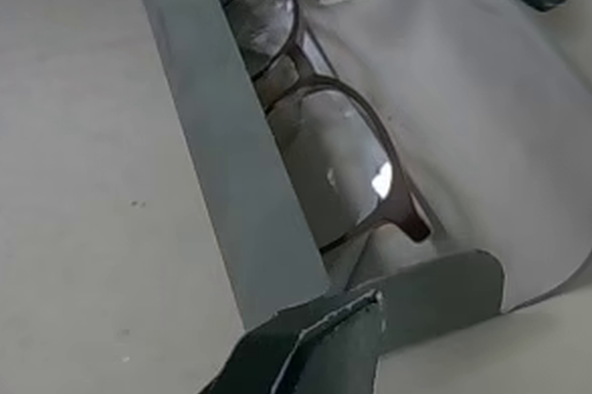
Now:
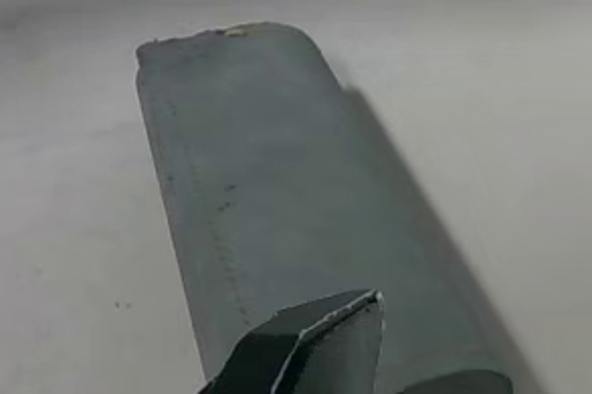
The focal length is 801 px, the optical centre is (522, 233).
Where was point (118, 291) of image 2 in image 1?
[135, 192]
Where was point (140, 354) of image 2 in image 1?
[159, 248]
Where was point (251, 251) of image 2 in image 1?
[264, 148]
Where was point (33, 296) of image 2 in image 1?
[55, 195]
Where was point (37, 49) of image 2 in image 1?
out of view
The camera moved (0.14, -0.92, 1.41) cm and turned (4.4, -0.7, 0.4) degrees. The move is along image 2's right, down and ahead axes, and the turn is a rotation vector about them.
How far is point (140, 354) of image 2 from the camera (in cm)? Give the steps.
In image 1: (159, 248)
Lens distortion: small
Without the rotation = (159, 248) rotated by (-4.4, 0.7, -0.4) degrees = (169, 312)
Parallax in y = 312 - 354 = -42 px
Pixels from centre = 312 - 233 = 79 px
Depth = (focal length * move down - pixels from centre * move ahead) / parallax = (801 * (-0.92) - 79 * 1.41) / (-42) = (-736.92 - 111.39) / (-42) = -848.31 / (-42) = 20.2 cm
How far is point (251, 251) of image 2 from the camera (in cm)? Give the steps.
In image 1: (264, 148)
Lens distortion: small
Without the rotation = (264, 148) rotated by (-4.4, 0.7, -0.4) degrees = (276, 212)
Parallax in y = 212 - 251 = -39 px
Pixels from centre = 212 - 233 = -21 px
Depth = (focal length * move down - pixels from centre * move ahead) / parallax = (801 * (-0.92) - (-21) * 1.41) / (-39) = (-736.92 - (-29.61)) / (-39) = -707.31 / (-39) = 18.1 cm
